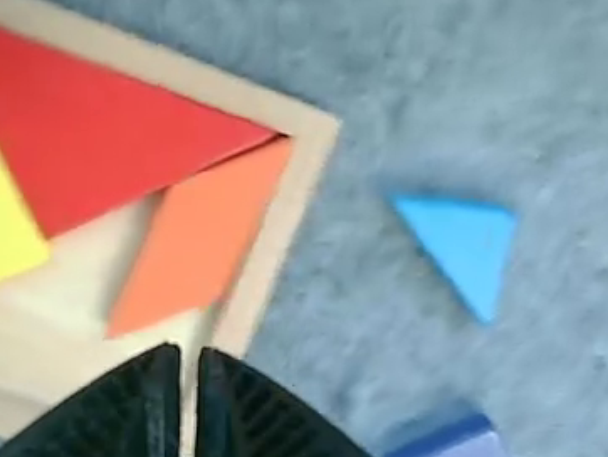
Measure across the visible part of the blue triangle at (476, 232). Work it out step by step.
True size ≈ 2.4 cm
Edges: (436, 263), (508, 209)
Size in pixels = √((508 - 436)² + (263 - 209)²) = 90 px
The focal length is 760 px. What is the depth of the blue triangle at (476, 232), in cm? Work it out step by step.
Distance from the camera = focal length · true size / size in pixels = 760 · 2.4 / 90 = 20.3 cm
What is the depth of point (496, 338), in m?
0.223
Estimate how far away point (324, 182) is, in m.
0.212
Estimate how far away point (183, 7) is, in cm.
20.2
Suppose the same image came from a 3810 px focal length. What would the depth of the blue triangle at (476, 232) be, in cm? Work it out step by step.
Distance from the camera = focal length · true size / size in pixels = 3810 · 2.4 / 90 = 101.6 cm
